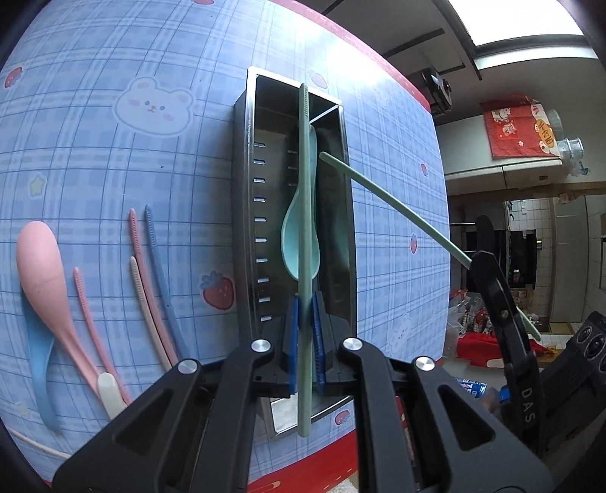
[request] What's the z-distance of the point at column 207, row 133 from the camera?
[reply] 15.6 cm
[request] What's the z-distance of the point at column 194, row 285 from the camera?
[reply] 15.0 cm
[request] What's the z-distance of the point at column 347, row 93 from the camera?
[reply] 26.0 cm
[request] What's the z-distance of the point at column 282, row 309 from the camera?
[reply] 19.3 cm
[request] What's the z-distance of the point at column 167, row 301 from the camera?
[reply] 13.4 cm
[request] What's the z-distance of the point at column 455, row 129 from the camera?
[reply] 132.8 cm
